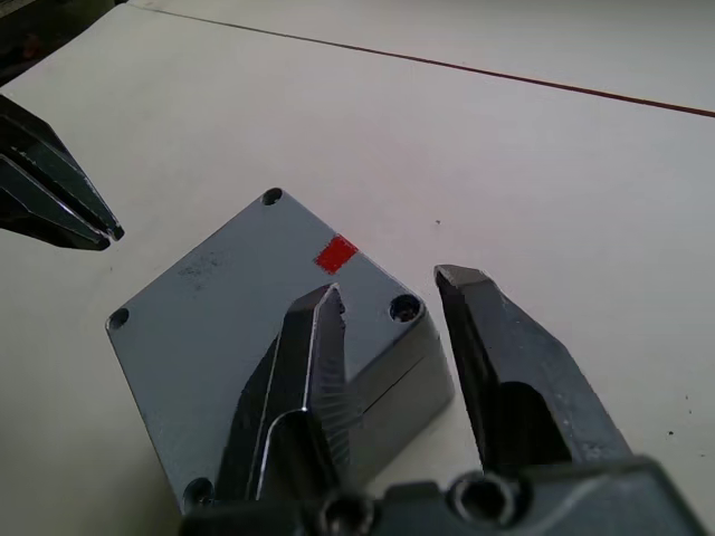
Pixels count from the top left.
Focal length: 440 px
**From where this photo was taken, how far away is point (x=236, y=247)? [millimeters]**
approx. 130 millimeters

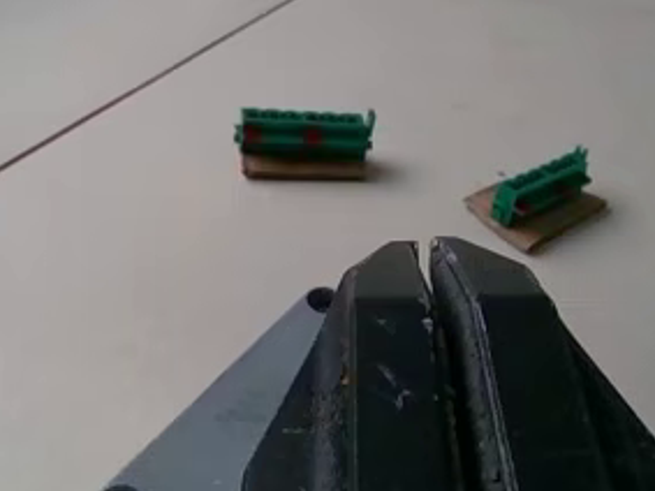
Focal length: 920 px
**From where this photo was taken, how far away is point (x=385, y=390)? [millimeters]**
approx. 70 millimeters

